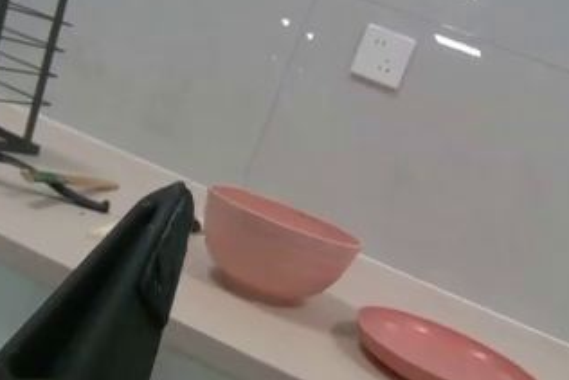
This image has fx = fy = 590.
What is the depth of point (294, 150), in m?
1.013
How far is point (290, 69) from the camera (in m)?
1.012
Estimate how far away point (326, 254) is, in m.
0.476
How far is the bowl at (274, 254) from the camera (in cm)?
50.7
